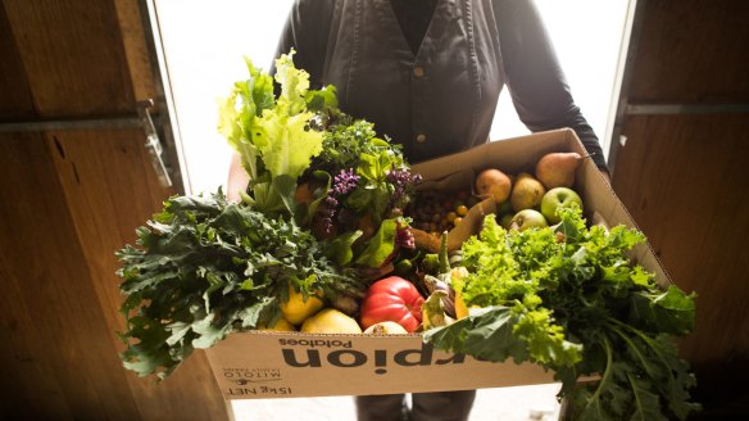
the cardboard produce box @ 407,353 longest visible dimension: 487 mm.
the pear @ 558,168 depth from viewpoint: 901 mm.
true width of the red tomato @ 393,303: 67 mm.
